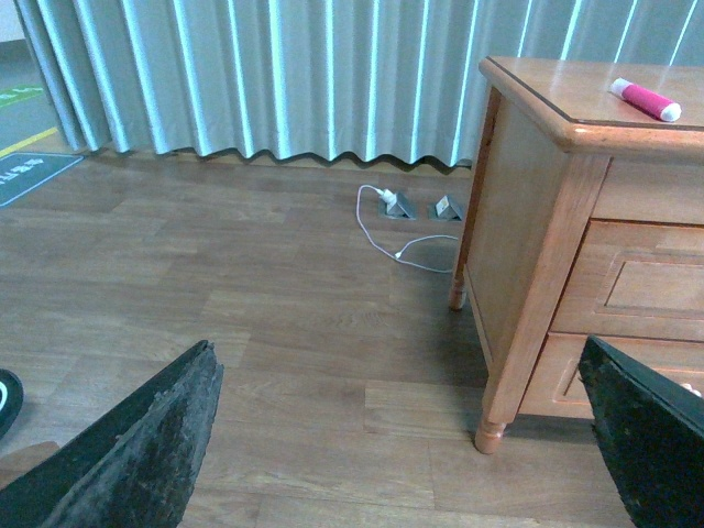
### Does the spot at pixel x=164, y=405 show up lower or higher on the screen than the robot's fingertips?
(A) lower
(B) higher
(A) lower

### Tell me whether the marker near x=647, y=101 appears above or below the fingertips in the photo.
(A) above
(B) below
(A) above

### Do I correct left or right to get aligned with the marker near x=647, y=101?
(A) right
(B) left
(A) right

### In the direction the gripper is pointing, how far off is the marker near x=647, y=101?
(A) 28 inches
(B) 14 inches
(B) 14 inches

